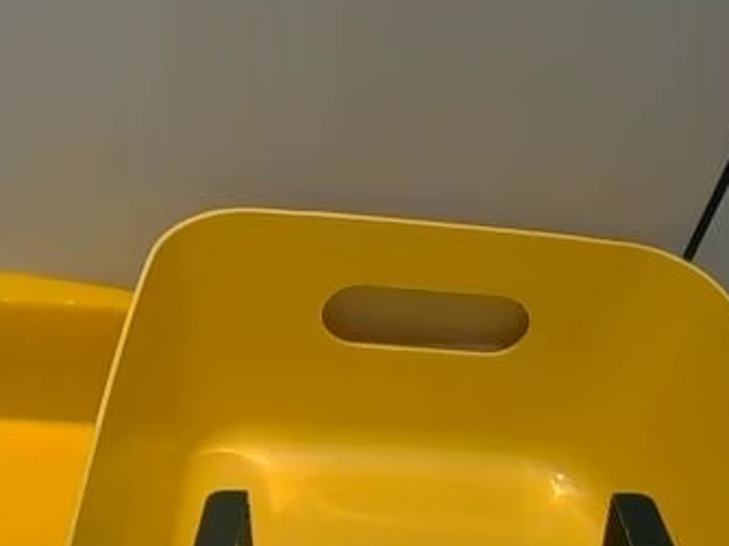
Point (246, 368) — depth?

~343 mm

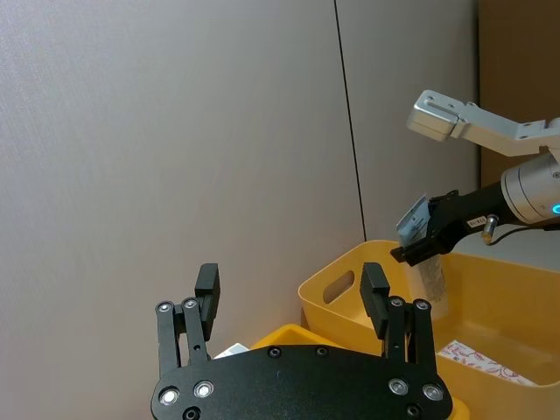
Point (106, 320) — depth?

~331 mm

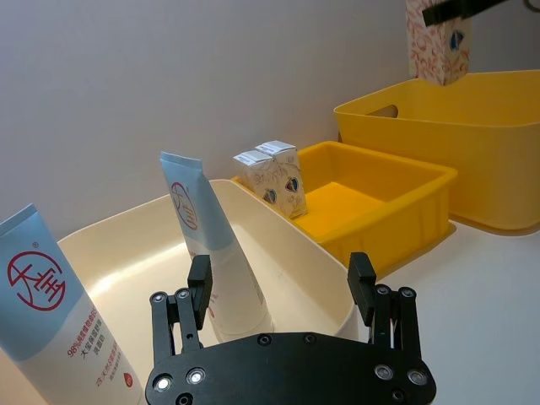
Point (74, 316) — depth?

~208 mm

